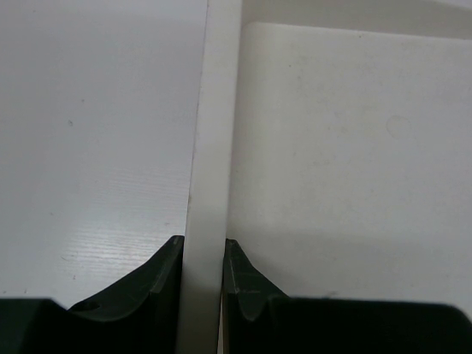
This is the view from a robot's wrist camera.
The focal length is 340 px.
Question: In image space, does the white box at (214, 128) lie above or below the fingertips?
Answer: above

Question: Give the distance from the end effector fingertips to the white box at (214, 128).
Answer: 51 mm

